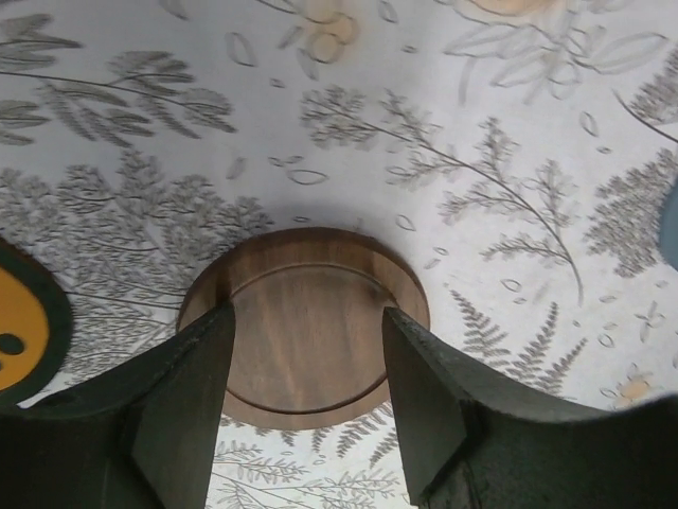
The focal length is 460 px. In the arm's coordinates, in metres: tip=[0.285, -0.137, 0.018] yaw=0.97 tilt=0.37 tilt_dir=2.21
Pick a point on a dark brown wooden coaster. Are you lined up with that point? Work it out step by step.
Dark brown wooden coaster: at (311, 366)
Going straight down, the gripper lands at: (304, 310)
Gap right in the image ≈ 0.002 m
Gap up in the image ≈ -0.026 m
Image right, in the arm's axes = (cos(yaw), sin(yaw)) = (cos(0.97), sin(0.97)) = (0.565, 0.825)
Image up, in the arm's axes = (-sin(yaw), cos(yaw)) = (-0.825, 0.565)
Move = gap right × image right + gap up × image up = 0.002 × (0.565, 0.825) + (-0.026) × (-0.825, 0.565) = (0.023, -0.013) m
Goal = tip + move = (0.285, -0.137) + (0.023, -0.013) = (0.308, -0.150) m
Distance to move = √(0.023² + (-0.013)²) = 0.026 m
Lined up (within 0.02 m)? 0.026 ≥ 0.02, so no
